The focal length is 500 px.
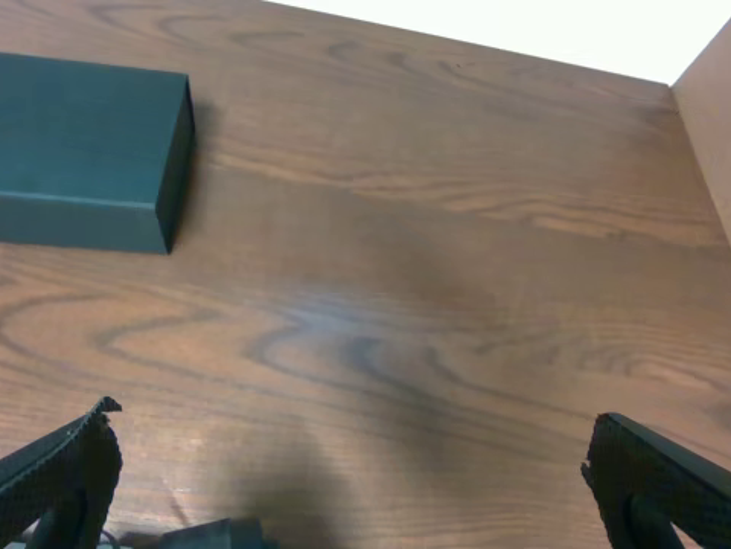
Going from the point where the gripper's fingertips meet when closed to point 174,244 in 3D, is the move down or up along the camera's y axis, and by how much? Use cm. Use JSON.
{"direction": "up", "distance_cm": 6.5}

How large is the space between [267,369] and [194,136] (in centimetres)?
30.3

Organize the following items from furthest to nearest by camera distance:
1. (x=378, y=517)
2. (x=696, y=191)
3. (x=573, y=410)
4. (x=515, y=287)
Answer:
(x=696, y=191) → (x=515, y=287) → (x=573, y=410) → (x=378, y=517)

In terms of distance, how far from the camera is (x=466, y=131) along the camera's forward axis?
2.197ft

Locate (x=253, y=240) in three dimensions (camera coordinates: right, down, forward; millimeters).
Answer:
(-120, -37, 524)

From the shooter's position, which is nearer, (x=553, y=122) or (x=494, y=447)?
(x=494, y=447)

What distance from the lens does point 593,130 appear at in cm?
72.0

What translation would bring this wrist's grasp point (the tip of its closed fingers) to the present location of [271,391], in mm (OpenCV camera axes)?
(-82, 71, 350)

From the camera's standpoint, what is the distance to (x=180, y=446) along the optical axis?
408 mm

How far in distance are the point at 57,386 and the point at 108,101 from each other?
27.4 cm

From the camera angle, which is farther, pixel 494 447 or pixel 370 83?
pixel 370 83

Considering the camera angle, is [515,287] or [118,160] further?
[515,287]

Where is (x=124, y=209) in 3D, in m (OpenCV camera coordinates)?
(-0.210, -0.056, 0.420)

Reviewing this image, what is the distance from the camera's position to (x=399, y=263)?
1.779ft

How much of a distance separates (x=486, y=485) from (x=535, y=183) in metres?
0.383

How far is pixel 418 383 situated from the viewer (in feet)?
1.559

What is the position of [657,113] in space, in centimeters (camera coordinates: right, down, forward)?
(44.8, -24.7, 76.8)

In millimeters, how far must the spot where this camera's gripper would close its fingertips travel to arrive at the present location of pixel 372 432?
364

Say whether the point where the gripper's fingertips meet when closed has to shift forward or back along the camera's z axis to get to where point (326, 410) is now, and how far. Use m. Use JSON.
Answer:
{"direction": "forward", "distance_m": 0.350}

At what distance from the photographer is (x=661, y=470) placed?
75 mm

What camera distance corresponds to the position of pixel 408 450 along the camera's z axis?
441 mm

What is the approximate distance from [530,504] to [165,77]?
0.543 metres

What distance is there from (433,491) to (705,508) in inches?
15.44

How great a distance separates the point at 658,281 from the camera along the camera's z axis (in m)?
0.595

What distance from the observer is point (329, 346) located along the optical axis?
47.7 cm

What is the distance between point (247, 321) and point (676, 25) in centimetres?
74.6

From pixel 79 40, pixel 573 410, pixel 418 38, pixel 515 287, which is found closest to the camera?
pixel 573 410
